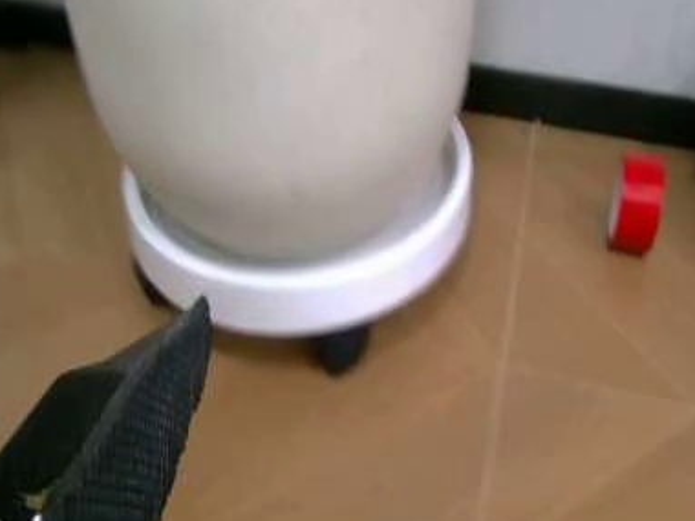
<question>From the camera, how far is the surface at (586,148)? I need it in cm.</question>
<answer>91.4 centimeters.</answer>
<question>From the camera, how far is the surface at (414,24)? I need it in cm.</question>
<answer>49.3 centimeters.</answer>
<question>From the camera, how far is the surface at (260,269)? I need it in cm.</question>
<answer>58.1 centimeters.</answer>
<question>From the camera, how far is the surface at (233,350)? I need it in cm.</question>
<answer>66.9 centimeters.</answer>
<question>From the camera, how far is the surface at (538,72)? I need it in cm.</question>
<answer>94.6 centimeters.</answer>
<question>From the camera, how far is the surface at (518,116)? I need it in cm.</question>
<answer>97.6 centimeters.</answer>
